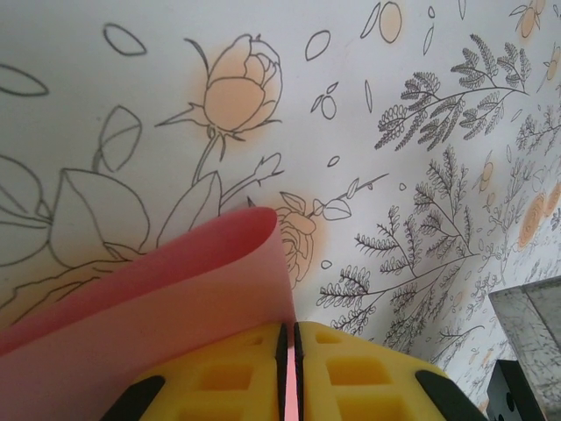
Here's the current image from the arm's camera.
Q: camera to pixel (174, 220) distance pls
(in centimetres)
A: 6.4 centimetres
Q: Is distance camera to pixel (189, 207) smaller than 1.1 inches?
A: no
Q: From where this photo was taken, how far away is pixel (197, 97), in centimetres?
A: 6.0 centimetres
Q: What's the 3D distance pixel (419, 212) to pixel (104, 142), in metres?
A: 0.106 metres
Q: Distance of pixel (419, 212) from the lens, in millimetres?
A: 124 millimetres
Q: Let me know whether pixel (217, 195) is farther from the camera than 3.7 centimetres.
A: yes
